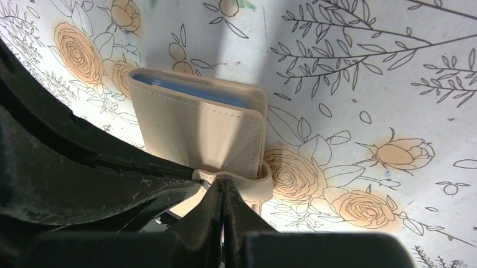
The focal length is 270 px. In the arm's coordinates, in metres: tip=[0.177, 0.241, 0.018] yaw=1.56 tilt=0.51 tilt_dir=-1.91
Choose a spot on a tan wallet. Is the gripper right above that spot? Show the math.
Tan wallet: at (203, 133)
Going straight down, the gripper lands at: (237, 166)
Offset right in the picture ≈ -0.011 m
Offset up in the picture ≈ 0.031 m
Picture right, in the arm's axes = (cos(yaw), sin(yaw)) = (cos(1.56), sin(1.56)) = (0.011, 1.000)
Picture up, in the arm's axes = (-sin(yaw), cos(yaw)) = (-1.000, 0.011)
Move = offset right * picture right + offset up * picture up = -0.011 * (0.011, 1.000) + 0.031 * (-1.000, 0.011) = (-0.031, -0.011) m
Goal = tip + move = (0.177, 0.241) + (-0.031, -0.011) = (0.146, 0.230) m
Distance to move = sqrt((-0.031)^2 + (-0.011)^2) = 0.033 m
Lined up (within 0.02 m)? 0.033 >= 0.02, so no
